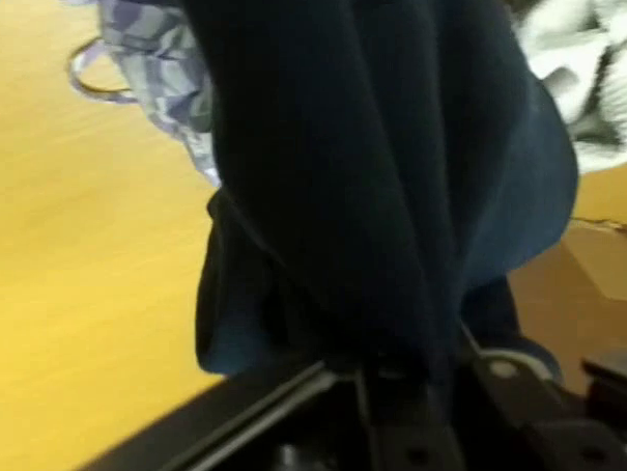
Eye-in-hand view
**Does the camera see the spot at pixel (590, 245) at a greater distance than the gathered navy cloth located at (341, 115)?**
yes

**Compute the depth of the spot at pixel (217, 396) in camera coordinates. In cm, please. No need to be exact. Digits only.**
12

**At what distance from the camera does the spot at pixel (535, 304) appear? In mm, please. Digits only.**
462

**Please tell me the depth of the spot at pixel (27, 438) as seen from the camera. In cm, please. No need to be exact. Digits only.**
59

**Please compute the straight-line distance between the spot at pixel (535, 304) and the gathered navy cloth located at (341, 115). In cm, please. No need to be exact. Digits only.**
37

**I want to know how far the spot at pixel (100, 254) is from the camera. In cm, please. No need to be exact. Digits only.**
49

